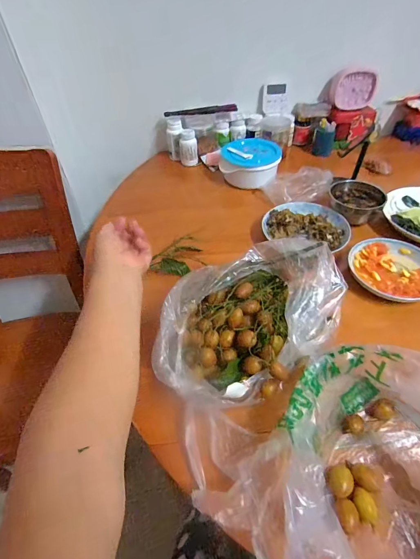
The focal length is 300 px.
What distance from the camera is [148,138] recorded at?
42.59 inches

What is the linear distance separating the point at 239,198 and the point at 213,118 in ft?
0.991

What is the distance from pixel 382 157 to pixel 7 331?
4.354ft

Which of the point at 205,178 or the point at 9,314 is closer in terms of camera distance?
the point at 205,178

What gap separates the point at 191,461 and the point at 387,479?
0.226 m

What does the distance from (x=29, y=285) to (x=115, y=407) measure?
0.965 m

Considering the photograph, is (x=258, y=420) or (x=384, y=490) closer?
(x=384, y=490)

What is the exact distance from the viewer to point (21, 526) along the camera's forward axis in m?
0.191

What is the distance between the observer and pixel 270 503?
317mm

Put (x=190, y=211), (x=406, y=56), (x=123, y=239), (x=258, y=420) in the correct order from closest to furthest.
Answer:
(x=258, y=420)
(x=123, y=239)
(x=190, y=211)
(x=406, y=56)

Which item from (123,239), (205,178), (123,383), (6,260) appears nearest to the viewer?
(123,383)

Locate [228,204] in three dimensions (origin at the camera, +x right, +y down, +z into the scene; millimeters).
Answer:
(47, -195, 787)

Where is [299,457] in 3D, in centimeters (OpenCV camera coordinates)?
(8.6, 17.2, 29.5)

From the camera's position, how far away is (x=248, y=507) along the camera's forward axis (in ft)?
1.001

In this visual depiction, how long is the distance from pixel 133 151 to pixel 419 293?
3.194 ft

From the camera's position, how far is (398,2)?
3.856ft

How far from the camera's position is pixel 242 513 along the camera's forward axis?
11.87 inches

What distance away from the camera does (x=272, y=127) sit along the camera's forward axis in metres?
0.902

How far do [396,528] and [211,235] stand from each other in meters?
0.577

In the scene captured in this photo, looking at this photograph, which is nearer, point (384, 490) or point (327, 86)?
point (384, 490)

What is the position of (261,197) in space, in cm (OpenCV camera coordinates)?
(13.1, -20.8, 77.3)

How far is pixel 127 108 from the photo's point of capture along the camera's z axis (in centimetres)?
101.5

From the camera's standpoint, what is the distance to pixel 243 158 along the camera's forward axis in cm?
77.4
